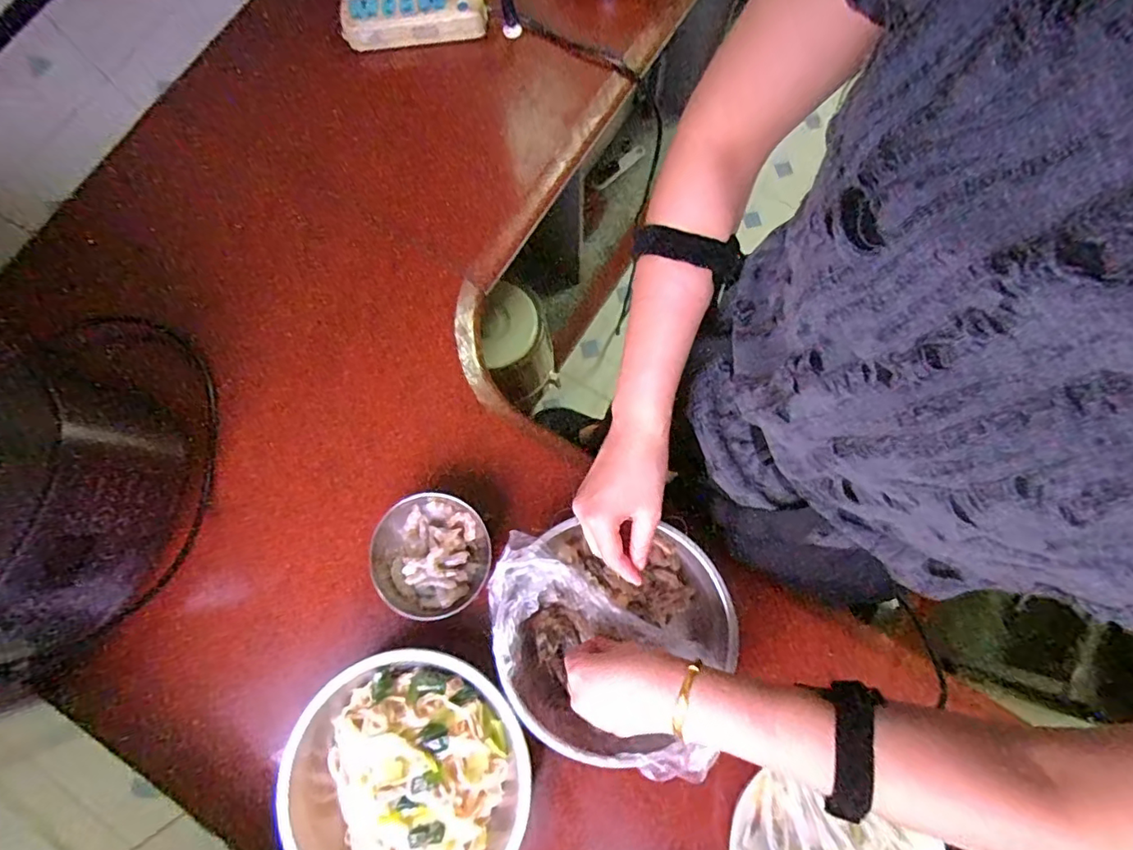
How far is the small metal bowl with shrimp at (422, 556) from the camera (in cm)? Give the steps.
Endpoints: (430, 492), (430, 621)
True span ≈ 12.8 cm
Apparent span = 621 − 492 = 129 px
Focal length ≈ 550 px
Distance = focal length × true span / apparent span = 550 × 12.8 / 129 = 54.6 cm
